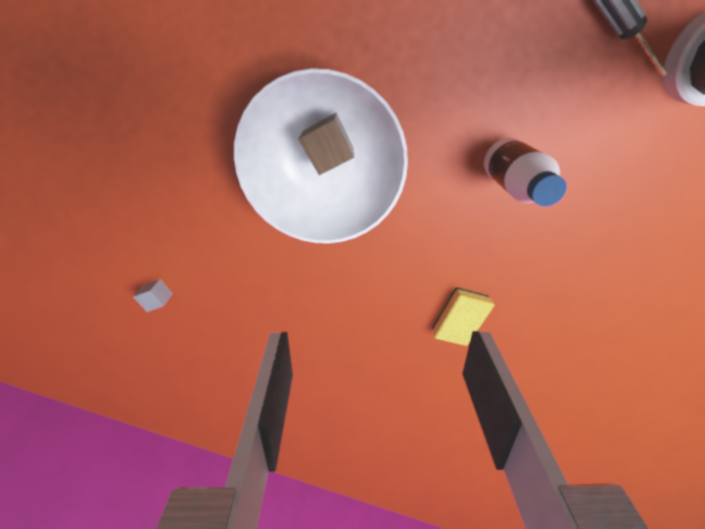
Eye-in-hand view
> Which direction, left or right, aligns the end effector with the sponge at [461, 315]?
right
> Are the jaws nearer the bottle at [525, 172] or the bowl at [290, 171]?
the bottle
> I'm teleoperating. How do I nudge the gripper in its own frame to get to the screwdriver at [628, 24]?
right: 246 millimeters, up: 118 millimeters, forward: 292 millimeters
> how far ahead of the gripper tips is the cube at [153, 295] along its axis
295 millimeters
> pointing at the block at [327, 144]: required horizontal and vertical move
left: 33 millimeters, up: 17 millimeters
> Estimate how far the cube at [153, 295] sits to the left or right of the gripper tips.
left: 281 millimeters
